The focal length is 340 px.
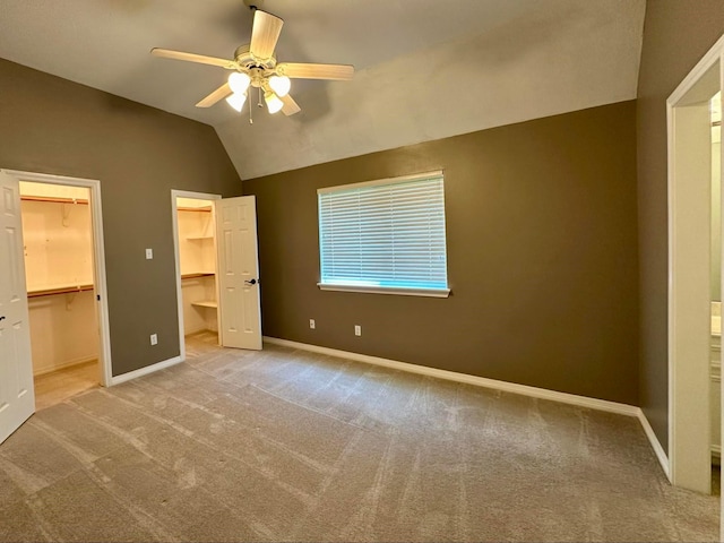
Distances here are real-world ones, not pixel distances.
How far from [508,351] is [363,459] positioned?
67.4 inches

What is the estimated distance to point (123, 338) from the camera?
358 cm

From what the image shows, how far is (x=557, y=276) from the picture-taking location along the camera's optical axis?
2859 mm

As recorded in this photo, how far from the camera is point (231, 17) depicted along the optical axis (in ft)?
7.63

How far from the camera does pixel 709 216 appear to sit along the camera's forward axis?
68.1 inches

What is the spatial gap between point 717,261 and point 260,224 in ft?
15.2

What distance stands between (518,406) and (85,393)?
4027mm

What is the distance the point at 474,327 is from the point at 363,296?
1315 millimetres

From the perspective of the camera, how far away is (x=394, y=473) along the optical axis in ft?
6.66

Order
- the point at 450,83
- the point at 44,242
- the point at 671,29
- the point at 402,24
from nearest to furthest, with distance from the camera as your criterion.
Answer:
the point at 671,29, the point at 402,24, the point at 450,83, the point at 44,242

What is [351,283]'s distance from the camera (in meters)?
4.11

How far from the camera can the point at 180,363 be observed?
4.04m

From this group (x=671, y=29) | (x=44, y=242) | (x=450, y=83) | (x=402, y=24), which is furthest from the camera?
(x=44, y=242)

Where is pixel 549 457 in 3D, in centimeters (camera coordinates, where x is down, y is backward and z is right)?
(118, -213, 119)

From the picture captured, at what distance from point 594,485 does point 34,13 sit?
15.0 feet

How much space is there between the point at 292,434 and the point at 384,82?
3.09 meters

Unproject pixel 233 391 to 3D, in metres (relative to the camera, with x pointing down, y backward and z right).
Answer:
(1.15, -3.21, -1.23)

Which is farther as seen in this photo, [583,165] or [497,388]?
[497,388]

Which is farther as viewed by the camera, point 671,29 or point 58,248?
point 58,248

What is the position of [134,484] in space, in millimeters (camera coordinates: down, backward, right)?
(1252, -1971, -1338)

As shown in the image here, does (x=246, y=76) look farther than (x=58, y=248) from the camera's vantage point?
No

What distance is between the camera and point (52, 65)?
2.85 meters

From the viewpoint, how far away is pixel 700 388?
1.78 meters
